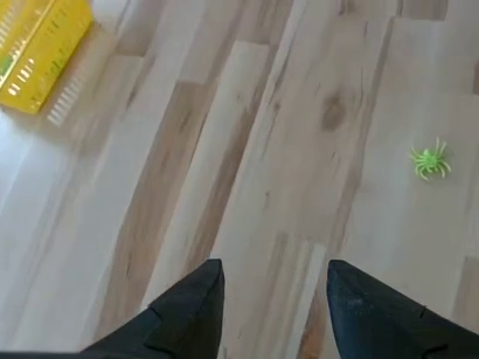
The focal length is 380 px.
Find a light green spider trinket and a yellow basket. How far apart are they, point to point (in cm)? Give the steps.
Light green spider trinket: at (431, 164), depth: about 28.5 cm
Yellow basket: at (5, 42), depth: about 41.2 cm
Gap in the image plane: about 43.3 cm
Depth gap = 41.2 - 28.5 = 12.7 cm
Distance = sqrt(gap in the image plane^2 + depth gap^2) = sqrt(43.3^2 + 12.7^2) = 45.1 cm
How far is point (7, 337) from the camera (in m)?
0.334
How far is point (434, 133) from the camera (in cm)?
29.1
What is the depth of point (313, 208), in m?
0.299
